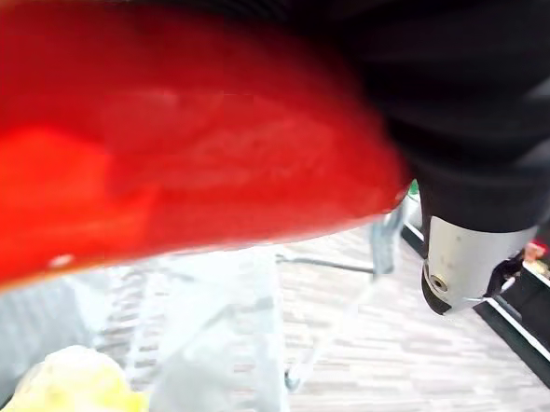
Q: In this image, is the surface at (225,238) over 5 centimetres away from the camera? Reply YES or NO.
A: YES
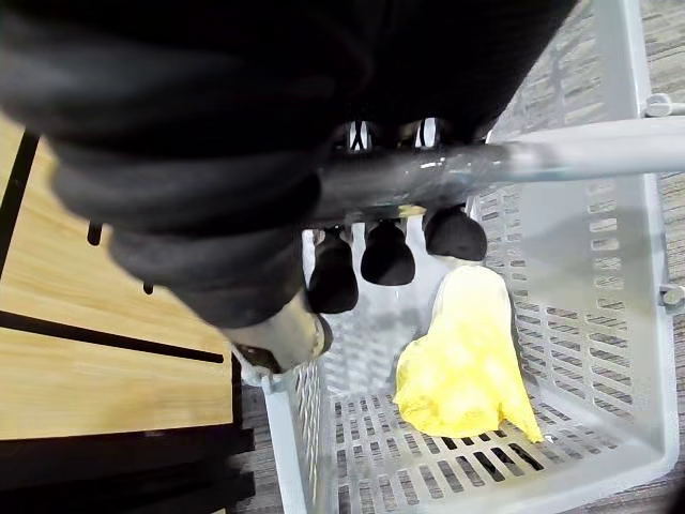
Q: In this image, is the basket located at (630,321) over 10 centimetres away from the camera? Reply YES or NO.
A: YES
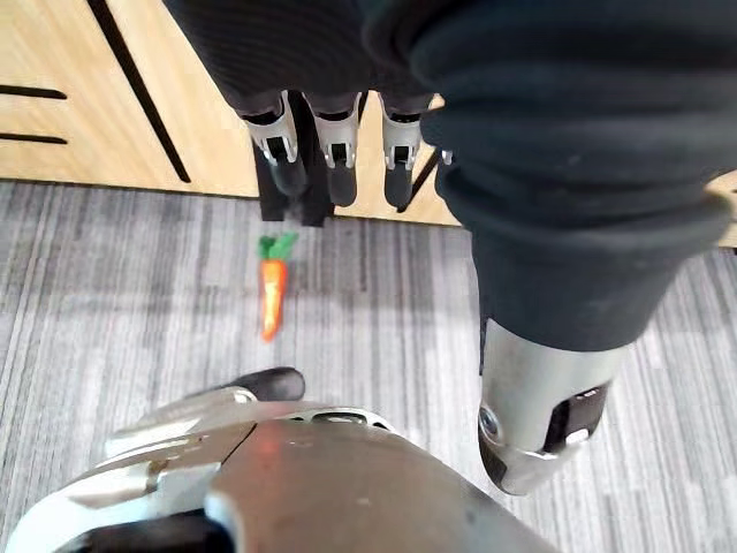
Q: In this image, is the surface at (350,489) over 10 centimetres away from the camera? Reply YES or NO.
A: NO
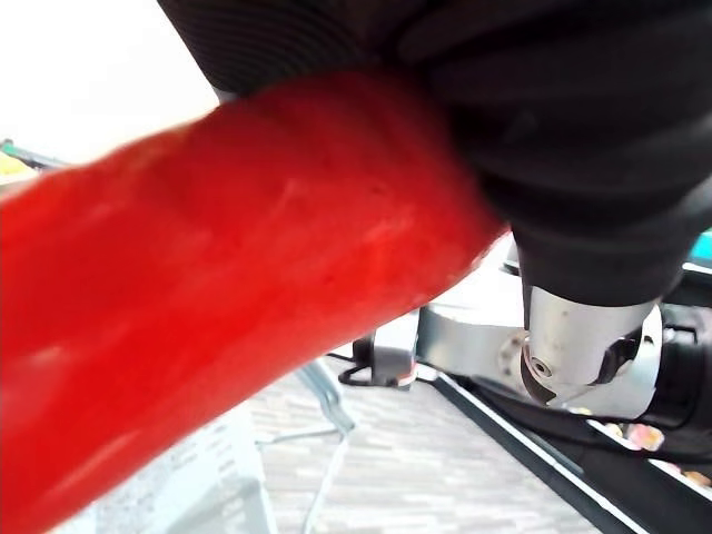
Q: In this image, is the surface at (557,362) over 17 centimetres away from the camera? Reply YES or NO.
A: NO
